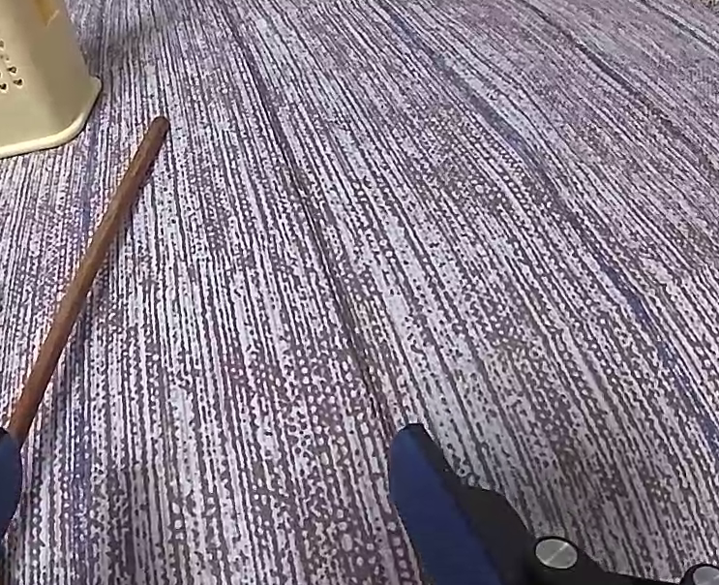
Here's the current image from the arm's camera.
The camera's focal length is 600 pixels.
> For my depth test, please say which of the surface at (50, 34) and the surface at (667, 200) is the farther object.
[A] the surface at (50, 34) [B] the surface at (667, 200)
A
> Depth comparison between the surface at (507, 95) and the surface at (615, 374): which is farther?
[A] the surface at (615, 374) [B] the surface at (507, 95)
B
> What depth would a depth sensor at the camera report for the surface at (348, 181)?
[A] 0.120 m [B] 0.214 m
B
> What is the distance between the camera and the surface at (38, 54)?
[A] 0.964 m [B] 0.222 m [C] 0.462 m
B
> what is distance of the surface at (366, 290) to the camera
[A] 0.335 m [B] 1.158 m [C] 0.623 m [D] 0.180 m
D
